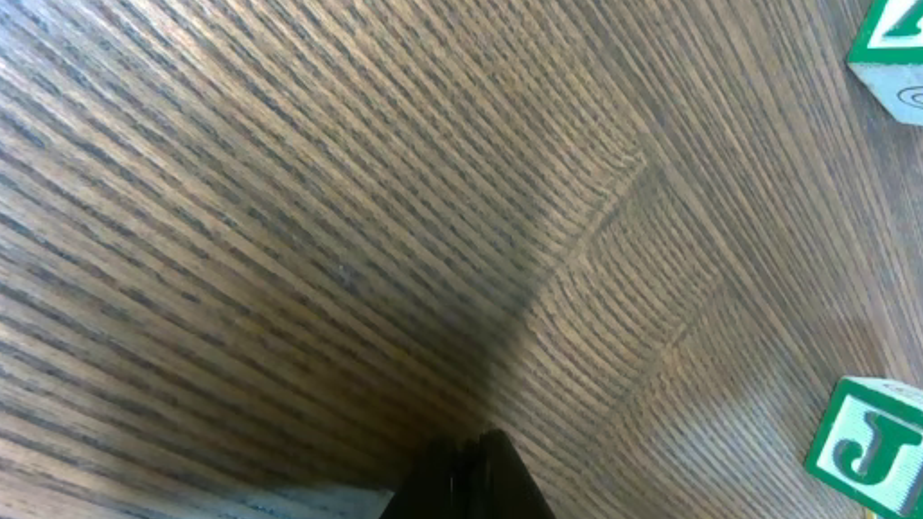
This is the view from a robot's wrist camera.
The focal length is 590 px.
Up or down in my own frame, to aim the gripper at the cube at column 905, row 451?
down
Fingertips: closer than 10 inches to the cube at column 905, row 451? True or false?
true
